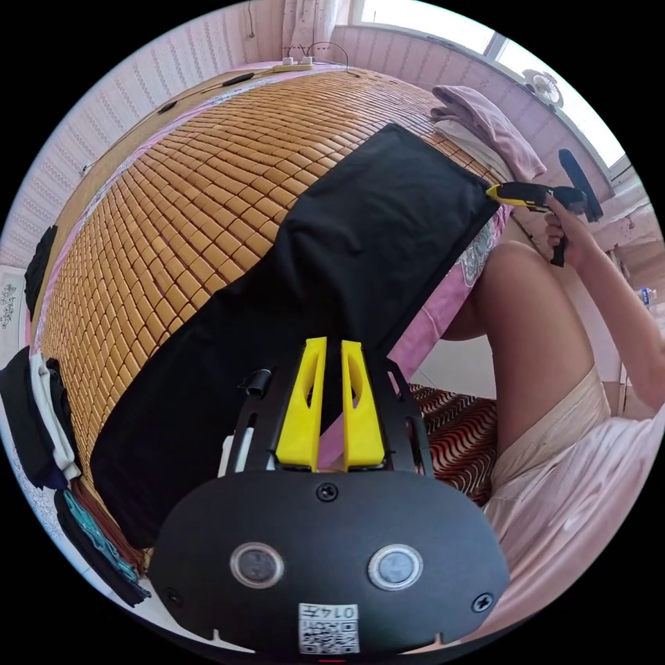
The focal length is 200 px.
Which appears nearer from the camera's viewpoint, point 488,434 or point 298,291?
point 298,291

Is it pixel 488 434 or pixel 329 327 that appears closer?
pixel 329 327

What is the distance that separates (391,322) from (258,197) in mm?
274

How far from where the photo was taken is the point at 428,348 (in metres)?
0.271

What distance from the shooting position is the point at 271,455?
60mm

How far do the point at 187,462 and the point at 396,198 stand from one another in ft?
1.626

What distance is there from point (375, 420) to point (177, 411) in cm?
26.2

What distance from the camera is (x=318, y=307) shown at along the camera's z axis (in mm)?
223

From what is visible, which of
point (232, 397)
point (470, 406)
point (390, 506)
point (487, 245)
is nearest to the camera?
point (390, 506)

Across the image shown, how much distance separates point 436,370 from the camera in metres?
0.928

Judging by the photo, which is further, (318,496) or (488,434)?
(488,434)

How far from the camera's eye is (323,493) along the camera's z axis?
0.048 meters

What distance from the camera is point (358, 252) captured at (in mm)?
234

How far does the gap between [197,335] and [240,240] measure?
0.474 ft

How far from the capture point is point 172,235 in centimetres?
23.7

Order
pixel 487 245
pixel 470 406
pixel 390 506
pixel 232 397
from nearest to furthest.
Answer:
pixel 390 506 → pixel 232 397 → pixel 487 245 → pixel 470 406

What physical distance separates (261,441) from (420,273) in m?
0.257

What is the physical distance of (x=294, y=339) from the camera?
0.709 feet

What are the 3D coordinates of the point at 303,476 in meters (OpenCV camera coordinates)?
(-0.009, 0.041, 0.050)

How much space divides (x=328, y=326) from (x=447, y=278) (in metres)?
0.193

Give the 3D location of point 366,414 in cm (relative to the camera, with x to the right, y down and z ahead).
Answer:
(1.3, 3.1, 7.7)

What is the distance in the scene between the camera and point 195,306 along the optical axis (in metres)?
0.223

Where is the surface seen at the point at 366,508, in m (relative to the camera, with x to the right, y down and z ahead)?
(0.009, 0.047, 0.042)
